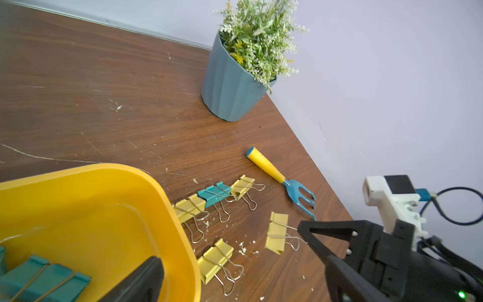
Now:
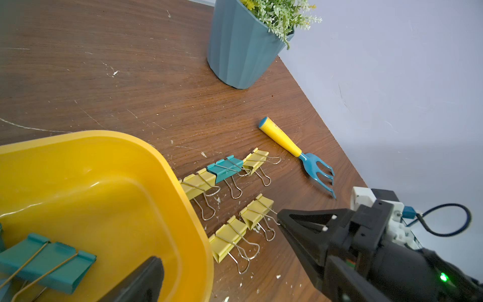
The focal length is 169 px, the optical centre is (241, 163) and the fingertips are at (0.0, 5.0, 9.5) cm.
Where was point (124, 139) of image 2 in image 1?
[125, 170]
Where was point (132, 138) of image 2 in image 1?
[133, 169]
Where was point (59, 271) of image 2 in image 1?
[57, 291]
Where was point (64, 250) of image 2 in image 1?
[62, 271]
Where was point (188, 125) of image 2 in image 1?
[182, 154]
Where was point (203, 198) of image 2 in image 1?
[193, 222]
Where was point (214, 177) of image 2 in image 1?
[204, 202]
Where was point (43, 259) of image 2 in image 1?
[43, 280]
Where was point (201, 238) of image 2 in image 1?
[190, 259]
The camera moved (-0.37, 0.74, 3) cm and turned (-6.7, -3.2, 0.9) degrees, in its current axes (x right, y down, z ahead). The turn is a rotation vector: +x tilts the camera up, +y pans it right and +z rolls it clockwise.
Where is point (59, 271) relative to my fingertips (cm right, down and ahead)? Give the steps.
In image 1: (57, 291)
Lens distortion: small
Corrected for the turn = (57, 291) rotated by (6.7, 3.2, -0.9) degrees = (90, 259)
Shift in x = 90 - 59 = 31 px
Pixels from centre = 90 - 241 = -151 px
Depth = (focal length * move right - pixels from centre * move ahead) / shift = (169 * (-0.37) - (-151) * 3) / 31 = (-62.53 - (-453)) / 31 = 390.47 / 31 = 12.6 cm
Right of the camera: about -13.7 cm
Down from the camera: about 7.5 cm
Offset = (right, down, depth) - fingertips = (-13.7, 7.5, 12.6) - (0.0, 5.0, 9.5) = (-13.7, 2.5, 3.1) cm
Between the fingers? no
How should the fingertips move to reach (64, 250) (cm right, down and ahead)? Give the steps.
In image 1: (62, 271)
Lens distortion: small
Corrected for the turn = (62, 271) rotated by (6.7, 3.2, -0.9) degrees = (92, 243)
Shift in x = 92 - 64 = 28 px
Pixels from centre = 92 - 241 = -149 px
Depth = (focal length * move right - pixels from centre * move ahead) / shift = (169 * (-0.37) - (-149) * 3) / 28 = (-62.53 - (-447)) / 28 = 384.47 / 28 = 13.7 cm
Right of the camera: about -14.5 cm
Down from the camera: about 6.5 cm
Offset = (right, down, depth) - fingertips = (-14.5, 6.5, 13.7) - (0.0, 5.0, 9.5) = (-14.5, 1.5, 4.2) cm
Between the fingers? no
